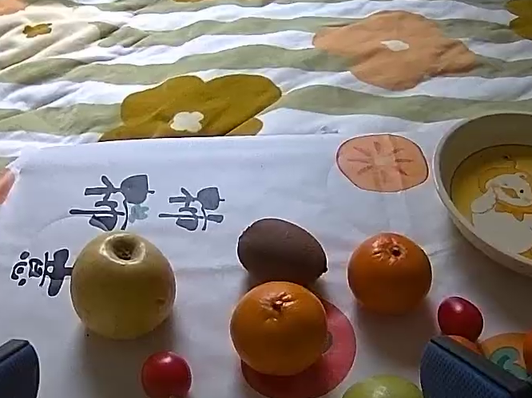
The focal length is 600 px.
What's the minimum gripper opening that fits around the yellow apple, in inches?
2.8 inches
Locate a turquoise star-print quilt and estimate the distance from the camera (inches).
no turquoise star-print quilt in view
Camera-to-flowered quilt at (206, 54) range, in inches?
41.5 inches
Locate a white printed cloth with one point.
(319, 175)
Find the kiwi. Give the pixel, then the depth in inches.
(282, 251), 16.6 inches
